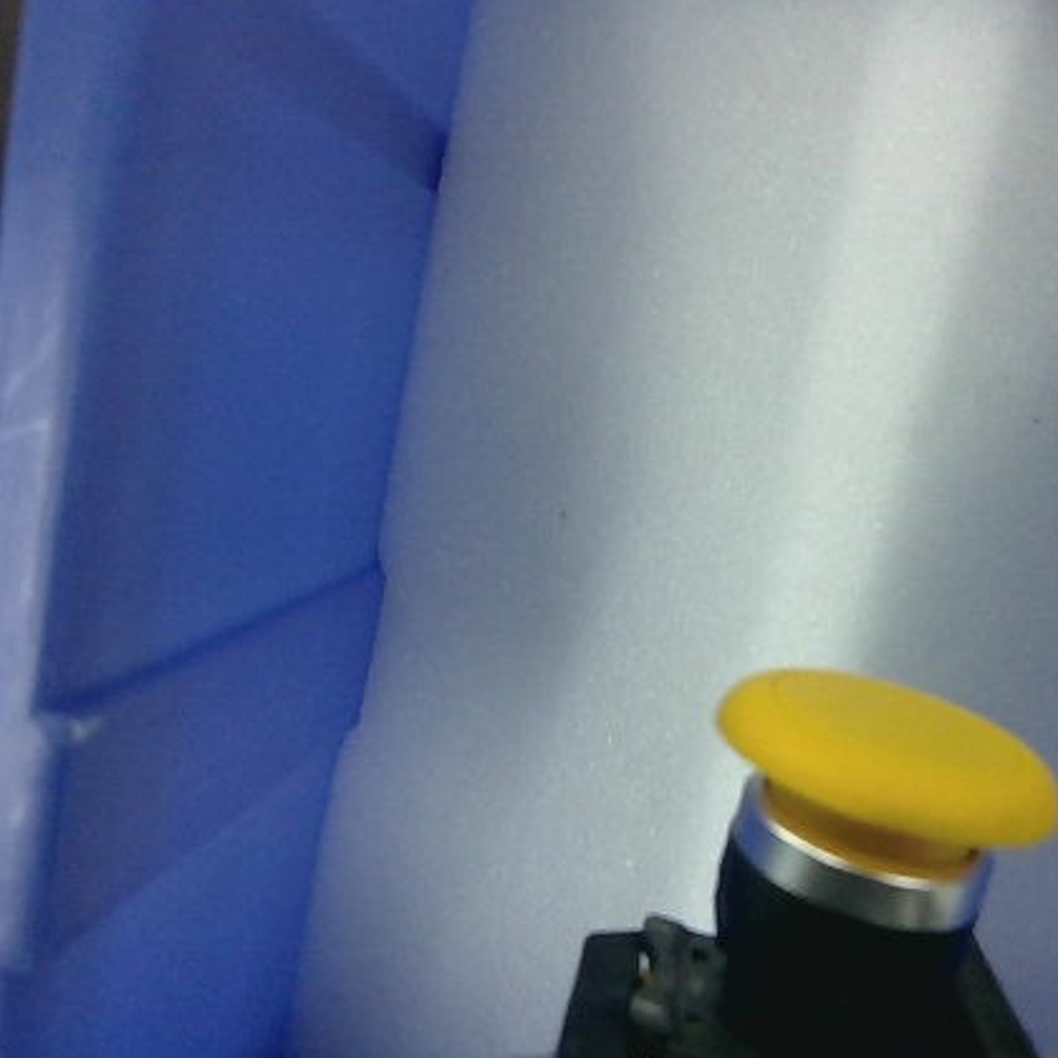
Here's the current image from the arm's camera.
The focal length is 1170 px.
(1) Which side, left or right, should the arm veer to deliberately nudge the yellow button at pixel column 885, row 776?
Solution: Right
(2) Suppose the white foam were placed in the yellow button at pixel column 885, row 776's spot. Would it appear smaller in the camera image than it does now?
Solution: No
(3) Suppose the image is mirrored top-to-bottom; is the yellow button at pixel column 885, row 776 then positioned lower in it than the white foam?
Solution: No
(4) Would the white foam need a longer hook than the yellow button at pixel column 885, row 776 to pull it in to the camera?
Solution: Yes
(5) To centre the white foam in a zoomed-in view, which direction should the image itself be dragged, right or left?
Solution: Left
(6) Between saying the yellow button at pixel column 885, row 776 is on the photo's right and saying it is on the photo's left, which is the mistake, the second or the first?
Solution: The second
